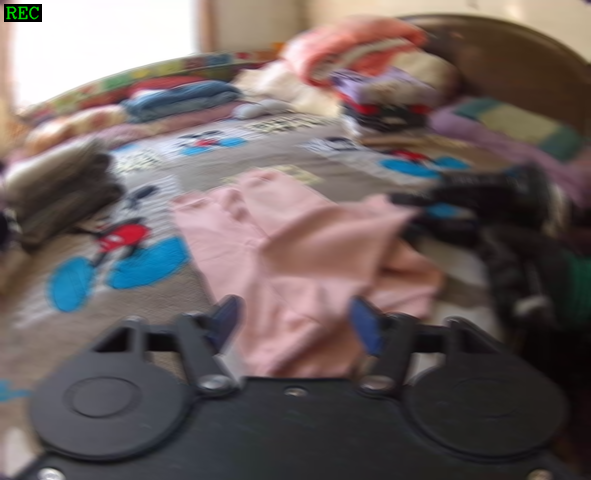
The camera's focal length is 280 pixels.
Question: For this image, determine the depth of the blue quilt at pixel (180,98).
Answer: 1137 mm

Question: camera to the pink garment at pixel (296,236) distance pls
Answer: 274 mm

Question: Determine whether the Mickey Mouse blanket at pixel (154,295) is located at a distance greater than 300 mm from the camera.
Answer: No

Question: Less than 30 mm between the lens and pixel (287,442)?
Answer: No

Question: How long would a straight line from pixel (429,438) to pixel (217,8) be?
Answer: 2107 mm

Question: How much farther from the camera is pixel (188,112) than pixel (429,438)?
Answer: 1133 mm

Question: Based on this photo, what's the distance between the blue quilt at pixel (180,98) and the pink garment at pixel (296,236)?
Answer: 1235 mm

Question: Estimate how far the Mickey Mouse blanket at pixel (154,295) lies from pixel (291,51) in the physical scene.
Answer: 1297 mm

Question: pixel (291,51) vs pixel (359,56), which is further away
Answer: Pixel (291,51)

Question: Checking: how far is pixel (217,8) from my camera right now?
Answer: 1315 mm

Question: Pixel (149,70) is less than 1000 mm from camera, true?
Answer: No

